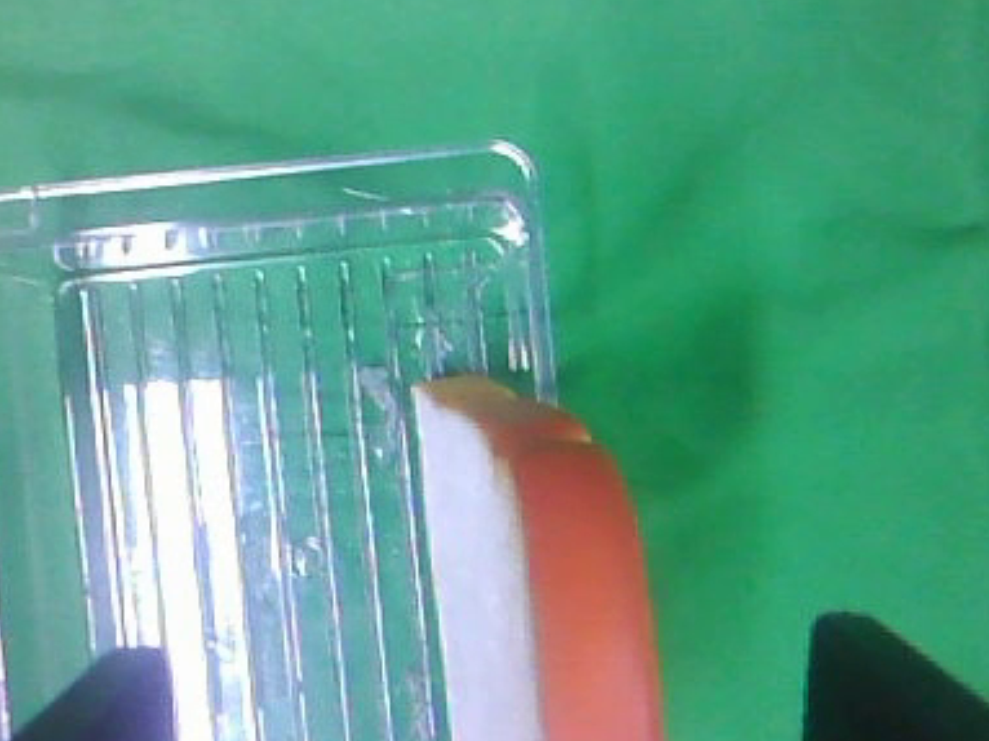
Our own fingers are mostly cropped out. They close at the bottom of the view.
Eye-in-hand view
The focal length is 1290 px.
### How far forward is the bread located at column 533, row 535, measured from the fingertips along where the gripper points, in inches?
3.2 inches

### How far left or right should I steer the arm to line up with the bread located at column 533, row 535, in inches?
0.5 inches to the right

